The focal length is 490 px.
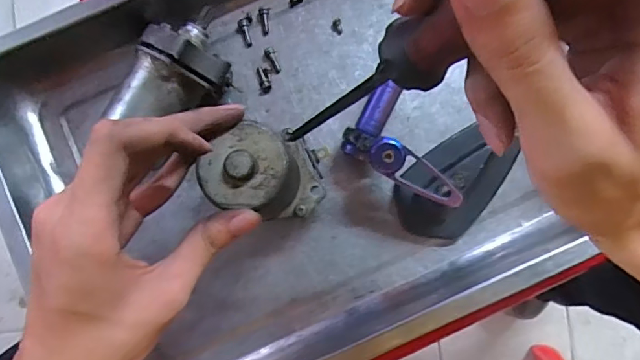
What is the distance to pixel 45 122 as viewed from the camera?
364mm

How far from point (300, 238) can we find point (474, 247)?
0.404ft

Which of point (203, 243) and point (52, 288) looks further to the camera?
point (203, 243)

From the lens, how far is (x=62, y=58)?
1.222ft

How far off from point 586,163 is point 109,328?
196 millimetres

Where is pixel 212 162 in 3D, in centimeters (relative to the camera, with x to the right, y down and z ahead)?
(-5.5, -0.9, 25.2)

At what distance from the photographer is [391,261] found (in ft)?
1.156

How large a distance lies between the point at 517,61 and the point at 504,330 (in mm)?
741

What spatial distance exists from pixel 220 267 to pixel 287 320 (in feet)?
0.208

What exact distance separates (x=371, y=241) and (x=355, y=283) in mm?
33

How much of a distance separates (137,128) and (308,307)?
0.649 ft

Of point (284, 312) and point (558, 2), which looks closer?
point (558, 2)

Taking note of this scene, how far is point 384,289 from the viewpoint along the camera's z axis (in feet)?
1.146

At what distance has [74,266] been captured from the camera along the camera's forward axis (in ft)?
0.646

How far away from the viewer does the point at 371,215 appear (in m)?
0.356

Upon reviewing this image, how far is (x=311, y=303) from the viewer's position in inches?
13.81

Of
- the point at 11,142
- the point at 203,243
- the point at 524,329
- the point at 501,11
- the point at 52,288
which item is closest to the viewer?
the point at 501,11

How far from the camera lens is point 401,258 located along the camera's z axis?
352 mm

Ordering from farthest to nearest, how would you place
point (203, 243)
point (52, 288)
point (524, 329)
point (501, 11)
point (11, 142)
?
1. point (524, 329)
2. point (11, 142)
3. point (203, 243)
4. point (52, 288)
5. point (501, 11)

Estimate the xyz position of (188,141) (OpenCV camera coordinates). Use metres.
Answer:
(-0.059, -0.017, 0.220)

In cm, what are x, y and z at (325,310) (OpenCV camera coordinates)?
(0.4, 9.3, 34.9)

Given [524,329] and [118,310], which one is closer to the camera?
[118,310]

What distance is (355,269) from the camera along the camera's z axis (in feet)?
1.162
